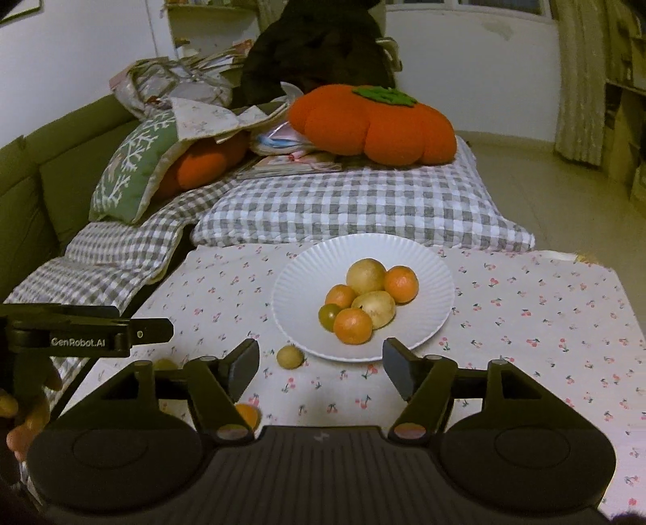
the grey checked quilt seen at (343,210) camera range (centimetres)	49
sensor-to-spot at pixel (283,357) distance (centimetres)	32
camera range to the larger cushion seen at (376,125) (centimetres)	50
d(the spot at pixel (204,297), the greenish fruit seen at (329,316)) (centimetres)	24
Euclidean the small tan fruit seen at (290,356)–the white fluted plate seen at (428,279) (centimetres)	19
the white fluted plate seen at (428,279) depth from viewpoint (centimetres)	35
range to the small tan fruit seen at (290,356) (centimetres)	32
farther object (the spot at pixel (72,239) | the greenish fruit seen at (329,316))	spot at pixel (72,239)
